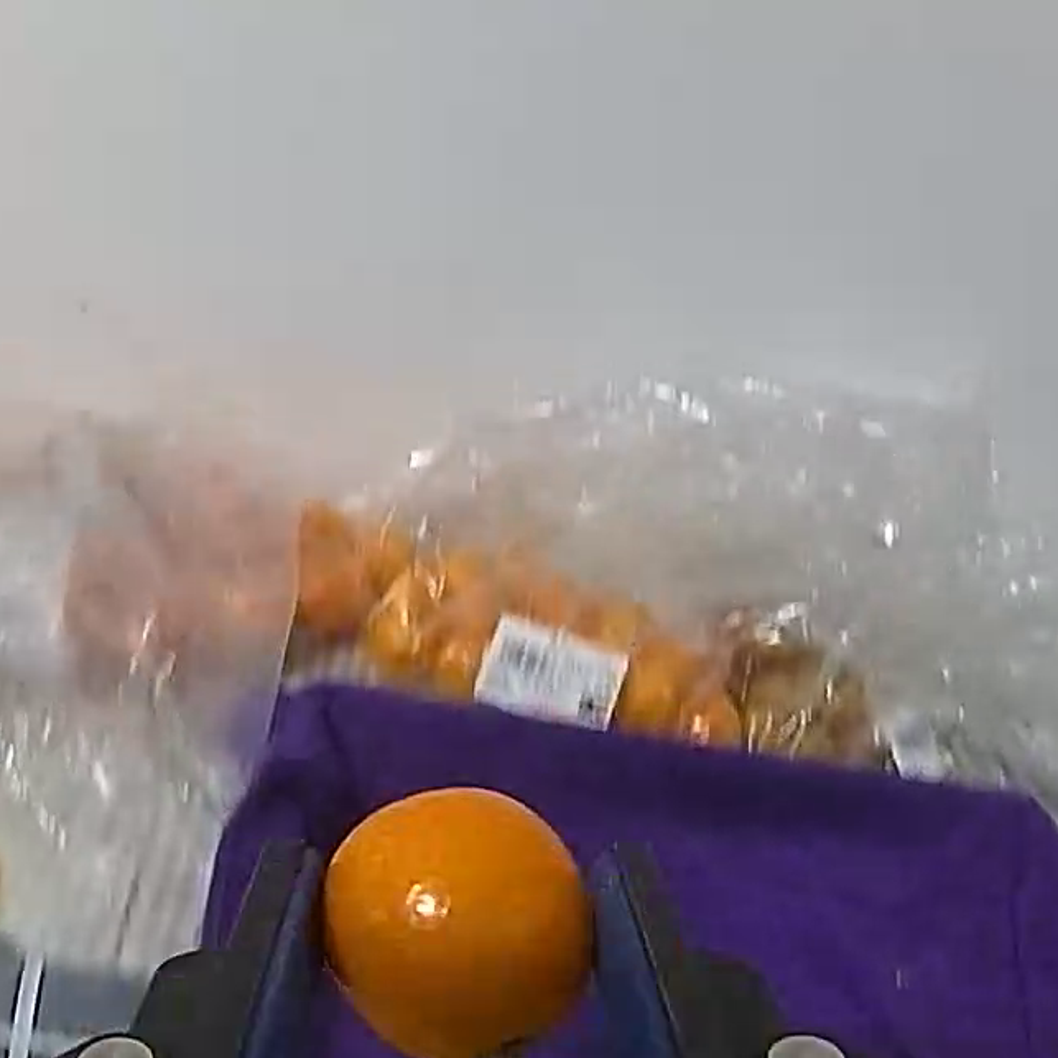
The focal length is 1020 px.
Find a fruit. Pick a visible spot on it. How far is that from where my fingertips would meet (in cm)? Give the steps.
Where the fingertips would meet: at (454, 875), depth ≈ 13.1 cm
Fruit: at (458, 914), depth ≈ 10.5 cm
Forward = object depth − fingertip depth = 10.5 − 13.1 = -2.6 cm
Right of the fingertips ≈ 0.0 cm
Down from the fingertips ≈ -0.2 cm
Total distance = √(forward² + right² + down²) = √((-2.6)² + 0.0² + (-0.2)²) = 2.6 cm
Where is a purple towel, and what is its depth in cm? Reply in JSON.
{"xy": [933, 928], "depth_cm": 36.3}
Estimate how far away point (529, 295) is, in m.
0.445
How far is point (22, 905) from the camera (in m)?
0.285
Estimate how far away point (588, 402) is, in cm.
41.1
